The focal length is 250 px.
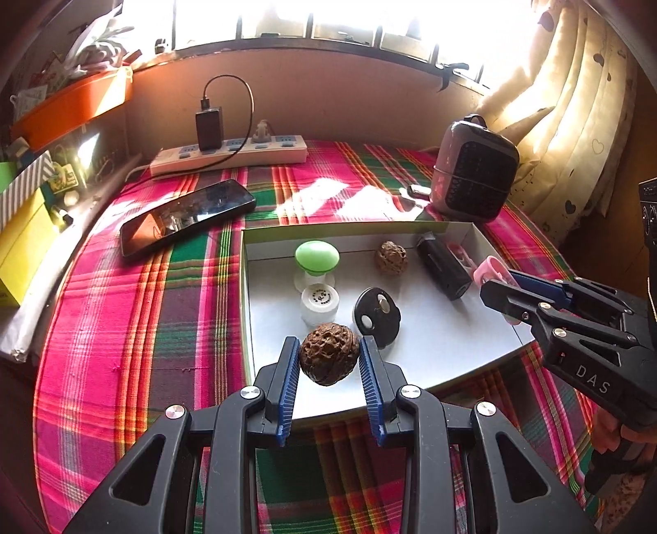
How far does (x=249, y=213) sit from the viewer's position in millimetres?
261

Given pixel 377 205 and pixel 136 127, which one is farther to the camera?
pixel 136 127

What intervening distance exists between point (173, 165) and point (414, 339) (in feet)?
1.280

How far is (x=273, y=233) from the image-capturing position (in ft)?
0.650

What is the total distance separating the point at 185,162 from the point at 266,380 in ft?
1.185

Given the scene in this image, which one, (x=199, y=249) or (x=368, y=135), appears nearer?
(x=199, y=249)

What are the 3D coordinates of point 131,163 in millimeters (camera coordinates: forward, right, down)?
(361, -403, -237)

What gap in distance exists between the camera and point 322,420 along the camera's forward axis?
114mm

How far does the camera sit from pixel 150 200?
27.1cm

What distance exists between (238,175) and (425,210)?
26.3cm

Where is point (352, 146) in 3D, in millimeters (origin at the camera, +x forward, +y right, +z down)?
(448, 48, -260)

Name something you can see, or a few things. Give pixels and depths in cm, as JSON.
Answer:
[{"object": "brown walnut", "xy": [327, 358], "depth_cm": 10.5}, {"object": "green-topped stand", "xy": [317, 255], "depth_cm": 18.5}, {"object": "power strip", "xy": [267, 156], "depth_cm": 34.0}, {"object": "phone", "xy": [187, 216], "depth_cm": 23.4}, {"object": "open box", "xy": [435, 349], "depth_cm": 17.8}, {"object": "white cap", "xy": [319, 302], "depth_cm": 17.2}]

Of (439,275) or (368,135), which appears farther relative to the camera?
(368,135)

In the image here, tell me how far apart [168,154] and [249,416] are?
424 millimetres

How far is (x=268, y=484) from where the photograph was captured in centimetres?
10.8

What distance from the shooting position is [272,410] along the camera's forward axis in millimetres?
72

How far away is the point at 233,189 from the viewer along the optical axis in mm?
273

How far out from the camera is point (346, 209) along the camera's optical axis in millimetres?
283
